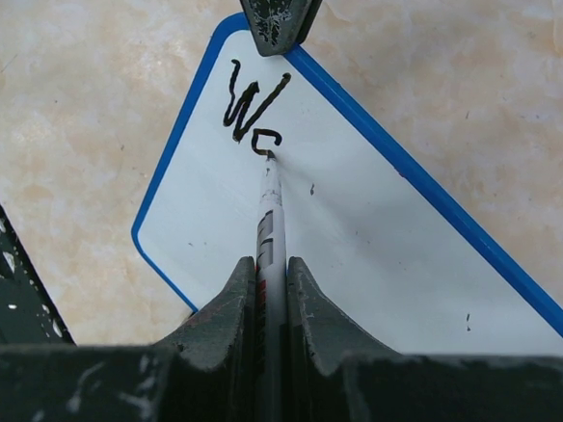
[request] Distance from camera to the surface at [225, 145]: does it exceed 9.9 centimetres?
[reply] yes
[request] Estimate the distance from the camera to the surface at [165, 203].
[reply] approx. 25.1 centimetres
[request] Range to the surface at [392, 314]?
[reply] approx. 19.2 centimetres
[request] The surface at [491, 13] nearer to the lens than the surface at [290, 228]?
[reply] no
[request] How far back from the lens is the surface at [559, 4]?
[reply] approx. 32.7 centimetres
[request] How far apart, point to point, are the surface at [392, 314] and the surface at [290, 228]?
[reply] approx. 6.2 centimetres
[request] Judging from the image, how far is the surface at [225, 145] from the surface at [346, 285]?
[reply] approx. 8.8 centimetres
